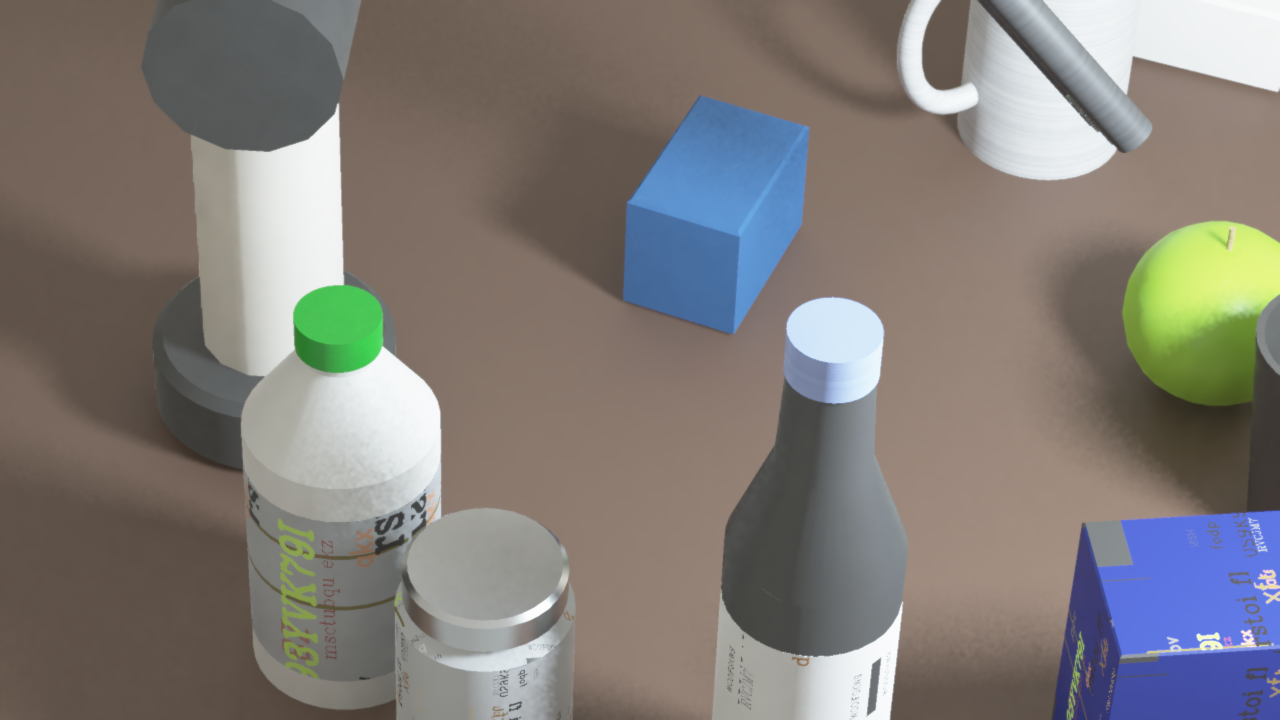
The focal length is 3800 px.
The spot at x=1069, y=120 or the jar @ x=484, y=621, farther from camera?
spot at x=1069, y=120
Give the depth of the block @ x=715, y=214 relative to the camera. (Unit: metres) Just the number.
1.48
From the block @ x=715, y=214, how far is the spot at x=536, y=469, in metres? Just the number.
0.12
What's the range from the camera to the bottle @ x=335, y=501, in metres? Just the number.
1.29
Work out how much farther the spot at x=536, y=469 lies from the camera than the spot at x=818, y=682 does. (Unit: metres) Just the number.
0.22
